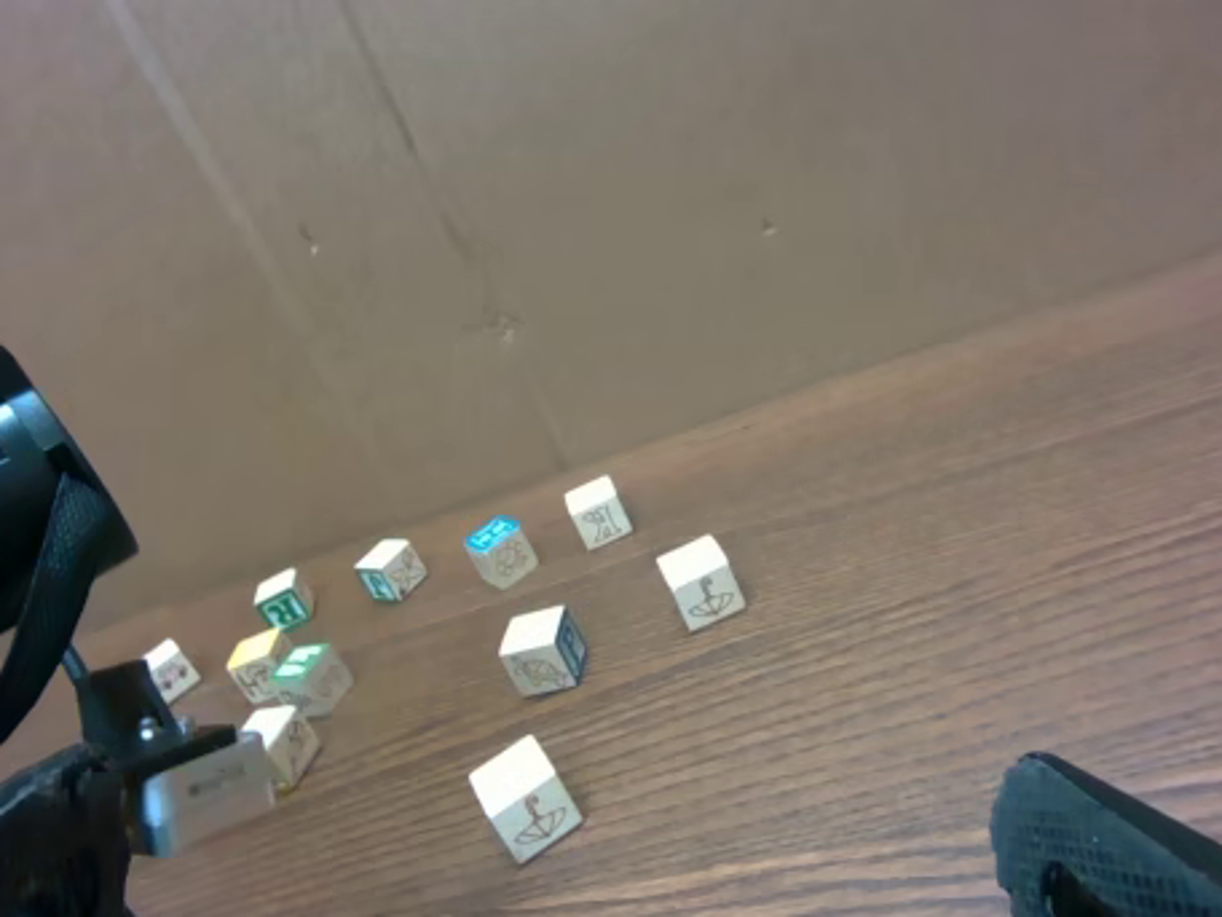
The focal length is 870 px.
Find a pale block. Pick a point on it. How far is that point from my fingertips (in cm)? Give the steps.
Where the fingertips would meet: at (580, 798), depth ~ 9.5 cm
Pale block: at (526, 805), depth ~ 33.1 cm
Forward = object depth - fingertip depth = 33.1 - 9.5 = 23.6 cm
Right of the fingertips ~ -2.1 cm
Down from the fingertips ~ 9.0 cm
Straight-line distance = sqrt(forward**2 + right**2 + down**2) = sqrt(23.6**2 + (-2.1)**2 + 9.0**2) = 25.3 cm
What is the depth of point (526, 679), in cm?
42.3
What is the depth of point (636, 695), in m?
0.398
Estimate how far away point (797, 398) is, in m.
0.593
